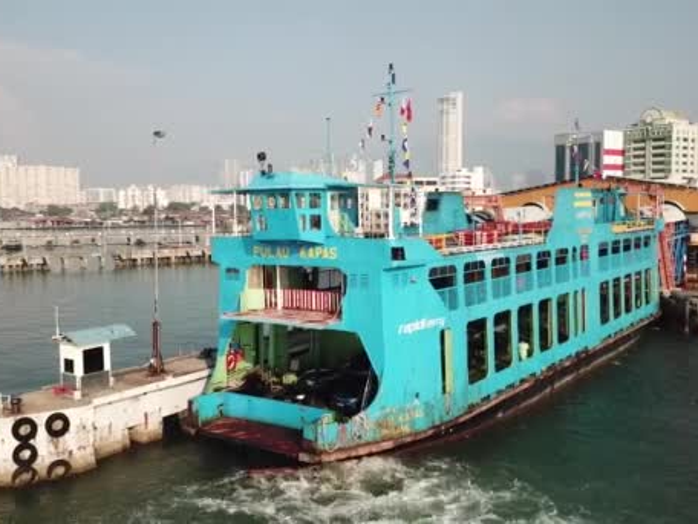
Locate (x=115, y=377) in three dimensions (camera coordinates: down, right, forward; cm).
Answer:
(359, -725, 2156)

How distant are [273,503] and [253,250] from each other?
7.24 m

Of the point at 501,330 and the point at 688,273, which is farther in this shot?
the point at 688,273

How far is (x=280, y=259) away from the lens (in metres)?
20.0

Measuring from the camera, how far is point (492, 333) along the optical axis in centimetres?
2249

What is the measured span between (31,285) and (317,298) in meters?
51.2

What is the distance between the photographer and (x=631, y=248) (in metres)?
35.2

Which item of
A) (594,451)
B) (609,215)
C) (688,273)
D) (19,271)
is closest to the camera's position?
(594,451)

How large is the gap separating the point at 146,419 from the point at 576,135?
29.7 meters

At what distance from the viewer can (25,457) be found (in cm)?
1755

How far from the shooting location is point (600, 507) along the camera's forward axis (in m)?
17.3

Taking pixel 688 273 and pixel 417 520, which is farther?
pixel 688 273

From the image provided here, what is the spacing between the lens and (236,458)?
19.8 m

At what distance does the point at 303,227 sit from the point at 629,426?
42.3 ft

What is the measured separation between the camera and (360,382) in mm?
22188

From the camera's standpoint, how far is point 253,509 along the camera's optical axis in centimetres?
1667

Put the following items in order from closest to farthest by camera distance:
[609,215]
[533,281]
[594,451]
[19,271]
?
[594,451]
[533,281]
[609,215]
[19,271]

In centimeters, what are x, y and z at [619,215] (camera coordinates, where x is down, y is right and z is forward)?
(-239, 1384, 3661)

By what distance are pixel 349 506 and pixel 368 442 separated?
2.08 metres

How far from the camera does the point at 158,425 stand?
20.9 metres

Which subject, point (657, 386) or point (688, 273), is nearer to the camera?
point (657, 386)

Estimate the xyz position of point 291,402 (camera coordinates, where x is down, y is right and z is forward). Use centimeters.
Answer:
(405, -166, 2026)

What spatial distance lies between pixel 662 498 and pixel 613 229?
16522 millimetres
